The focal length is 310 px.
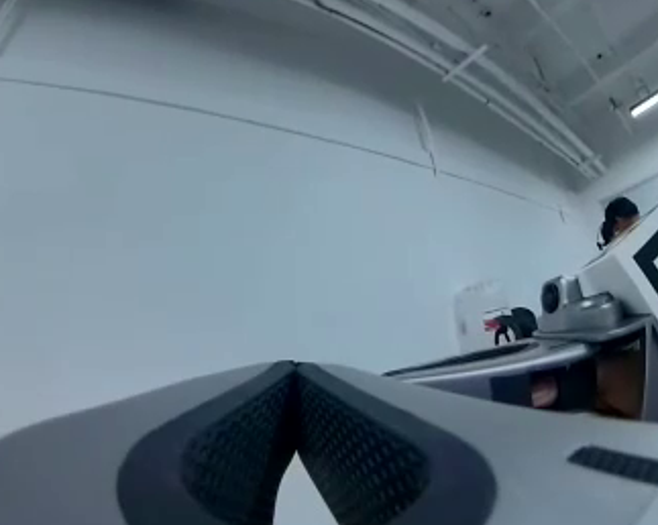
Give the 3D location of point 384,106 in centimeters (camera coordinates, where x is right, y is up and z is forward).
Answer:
(41.8, 111.2, 203.4)

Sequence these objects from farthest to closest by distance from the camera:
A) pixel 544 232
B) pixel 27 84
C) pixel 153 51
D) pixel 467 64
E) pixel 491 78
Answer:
pixel 544 232 → pixel 491 78 → pixel 467 64 → pixel 153 51 → pixel 27 84

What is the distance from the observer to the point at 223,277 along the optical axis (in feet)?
3.777

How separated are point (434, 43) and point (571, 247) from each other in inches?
120.80

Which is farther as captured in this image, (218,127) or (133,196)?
(218,127)

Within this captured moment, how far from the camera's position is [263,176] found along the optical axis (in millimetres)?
1359

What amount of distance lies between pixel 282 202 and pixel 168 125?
0.633 meters

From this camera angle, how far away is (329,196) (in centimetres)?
153.5

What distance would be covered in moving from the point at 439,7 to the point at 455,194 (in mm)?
1443

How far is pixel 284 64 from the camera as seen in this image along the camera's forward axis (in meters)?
1.645

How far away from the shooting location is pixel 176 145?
45.71 inches

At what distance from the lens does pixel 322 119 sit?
1674mm

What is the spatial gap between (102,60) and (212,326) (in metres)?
1.360

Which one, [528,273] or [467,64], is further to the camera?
[528,273]

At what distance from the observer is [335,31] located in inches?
80.09

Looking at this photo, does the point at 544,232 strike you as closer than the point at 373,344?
No

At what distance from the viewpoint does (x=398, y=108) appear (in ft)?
6.974

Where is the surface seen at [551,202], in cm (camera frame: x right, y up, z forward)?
(275.1, 65.0, 336.9)

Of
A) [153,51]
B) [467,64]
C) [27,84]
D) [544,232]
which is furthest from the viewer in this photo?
[544,232]

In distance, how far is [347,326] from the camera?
1395 millimetres

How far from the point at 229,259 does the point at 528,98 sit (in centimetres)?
287.3

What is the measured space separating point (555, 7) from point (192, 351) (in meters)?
4.241

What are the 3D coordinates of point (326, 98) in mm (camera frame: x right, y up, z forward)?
(2, 1019, 1746)
